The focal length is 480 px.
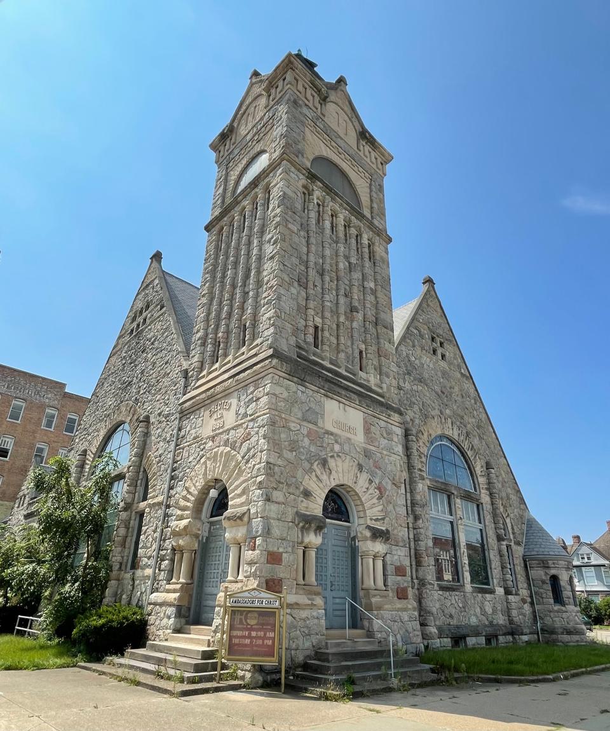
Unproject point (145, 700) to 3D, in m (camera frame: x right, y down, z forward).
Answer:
(-2.29, 4.79, 6.85)

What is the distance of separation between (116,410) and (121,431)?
3.08 ft

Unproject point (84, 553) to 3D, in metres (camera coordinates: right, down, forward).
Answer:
(-7.54, 6.44, 16.34)

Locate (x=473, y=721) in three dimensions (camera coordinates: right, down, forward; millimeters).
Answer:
(2150, 4548, 6121)

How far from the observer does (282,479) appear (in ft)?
32.1

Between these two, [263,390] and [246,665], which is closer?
[246,665]

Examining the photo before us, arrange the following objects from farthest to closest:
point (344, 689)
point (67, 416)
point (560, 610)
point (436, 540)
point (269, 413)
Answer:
point (67, 416) → point (560, 610) → point (436, 540) → point (269, 413) → point (344, 689)

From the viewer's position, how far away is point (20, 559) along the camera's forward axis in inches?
577

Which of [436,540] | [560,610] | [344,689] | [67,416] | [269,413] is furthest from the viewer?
[67,416]

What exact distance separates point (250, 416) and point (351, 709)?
5.79m

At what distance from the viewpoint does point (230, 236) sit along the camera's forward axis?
15844 mm

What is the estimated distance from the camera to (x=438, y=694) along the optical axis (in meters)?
7.96

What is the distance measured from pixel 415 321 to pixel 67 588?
1470 cm

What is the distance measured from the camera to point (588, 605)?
40438 mm

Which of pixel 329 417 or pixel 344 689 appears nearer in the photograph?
pixel 344 689

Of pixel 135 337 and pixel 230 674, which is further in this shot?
pixel 135 337

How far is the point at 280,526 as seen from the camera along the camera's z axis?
370 inches

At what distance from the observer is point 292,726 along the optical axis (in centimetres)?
566

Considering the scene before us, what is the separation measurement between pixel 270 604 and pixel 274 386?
436 centimetres

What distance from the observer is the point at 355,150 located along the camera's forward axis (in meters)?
17.7

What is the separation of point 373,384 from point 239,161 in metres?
9.50

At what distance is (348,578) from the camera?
11.1 meters

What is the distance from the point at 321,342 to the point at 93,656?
9.02 meters
